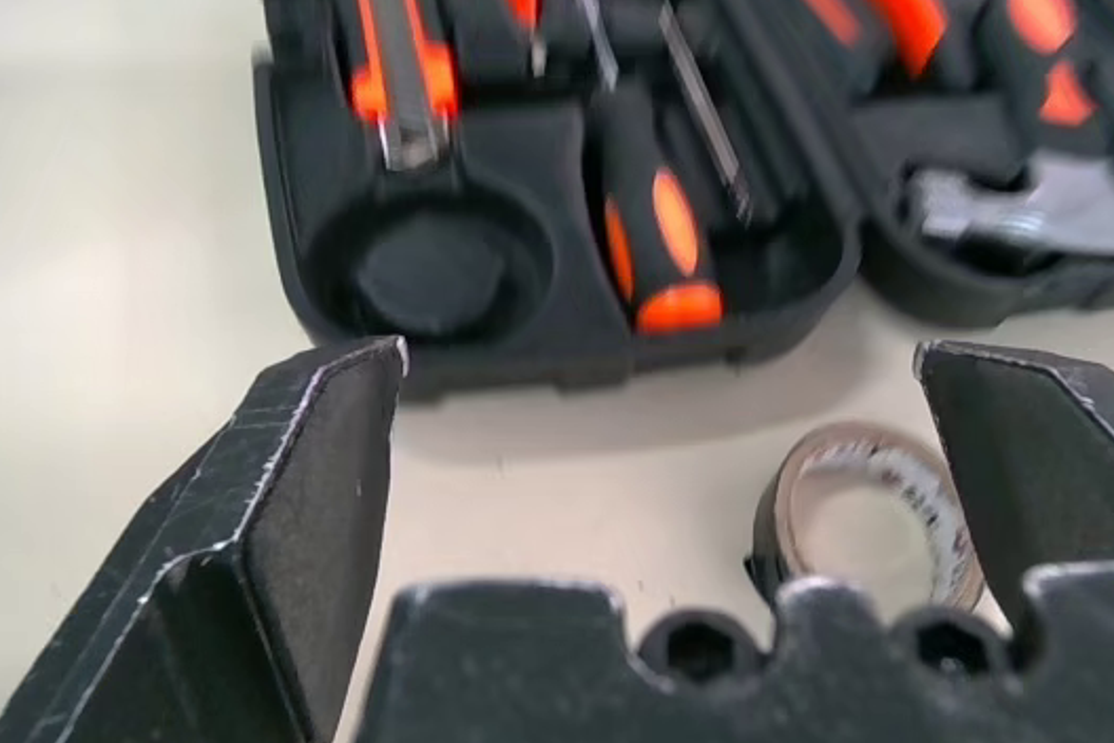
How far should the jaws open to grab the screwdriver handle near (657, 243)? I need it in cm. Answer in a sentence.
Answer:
That'd be about 2.2 cm.
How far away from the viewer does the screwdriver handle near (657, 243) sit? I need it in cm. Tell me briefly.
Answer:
20.9 cm, roughly.
